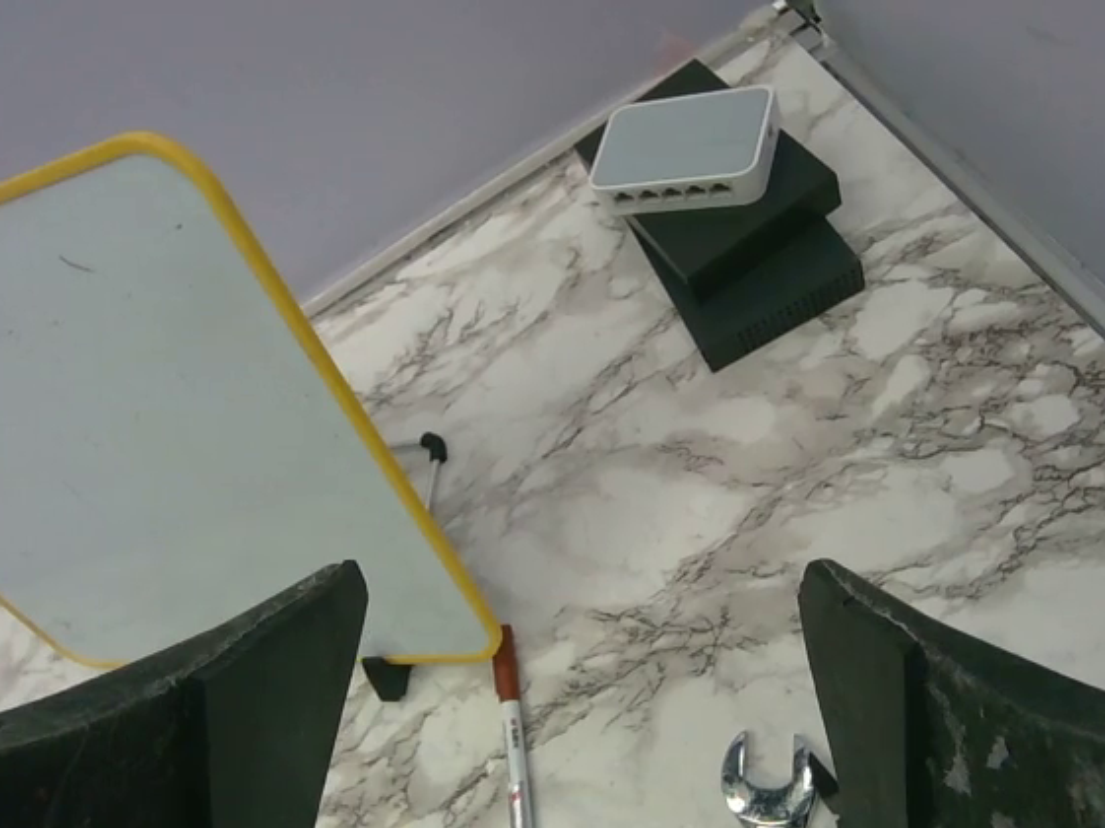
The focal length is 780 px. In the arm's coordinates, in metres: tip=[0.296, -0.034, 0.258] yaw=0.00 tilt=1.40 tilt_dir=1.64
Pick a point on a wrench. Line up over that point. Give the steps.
Wrench: at (771, 813)
Where the gripper would land: (805, 767)
Gap right in the image ≈ -0.017 m
Gap up in the image ≈ -0.018 m
Image right, in the arm's axes = (cos(yaw), sin(yaw)) = (cos(0.00), sin(0.00)) = (1.000, 0.000)
Image up, in the arm's axes = (-sin(yaw), cos(yaw)) = (0.000, 1.000)
Move = gap right × image right + gap up × image up = -0.017 × (1.000, 0.000) + (-0.018) × (0.000, 1.000) = (-0.017, -0.018) m
Target = tip + move = (0.296, -0.034) + (-0.017, -0.018) = (0.279, -0.052) m
Length of the move = √((-0.017)² + (-0.018)²) = 0.025 m
Already lined up (within 0.02 m)? 0.025 ≥ 0.02, so no
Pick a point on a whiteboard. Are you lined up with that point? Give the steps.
Whiteboard: at (180, 454)
Where the gripper would land: (805, 767)
Gap right in the image ≈ -0.234 m
Gap up in the image ≈ 0.127 m
Image right, in the arm's axes = (cos(yaw), sin(yaw)) = (cos(0.00), sin(0.00)) = (1.000, 0.000)
Image up, in the arm's axes = (-sin(yaw), cos(yaw)) = (0.000, 1.000)
Move = gap right × image right + gap up × image up = -0.234 × (1.000, 0.000) + 0.127 × (0.000, 1.000) = (-0.234, 0.127) m
Target = tip + move = (0.296, -0.034) + (-0.234, 0.127) = (0.062, 0.093) m
Length of the move = √((-0.234)² + 0.127²) = 0.266 m
Lined up (within 0.02 m)? 0.266 ≥ 0.02, so no
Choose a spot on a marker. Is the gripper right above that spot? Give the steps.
Marker: at (505, 661)
Where the gripper would land: (805, 767)
Gap right in the image ≈ -0.151 m
Gap up in the image ≈ 0.065 m
Image right, in the arm's axes = (cos(yaw), sin(yaw)) = (cos(0.00), sin(0.00)) = (1.000, 0.000)
Image up, in the arm's axes = (-sin(yaw), cos(yaw)) = (0.000, 1.000)
Move = gap right × image right + gap up × image up = -0.151 × (1.000, 0.000) + 0.065 × (0.000, 1.000) = (-0.151, 0.065) m
Target = tip + move = (0.296, -0.034) + (-0.151, 0.065) = (0.145, 0.031) m
Length of the move = √((-0.151)² + 0.065²) = 0.164 m
Lined up (within 0.02 m)? 0.164 ≥ 0.02, so no
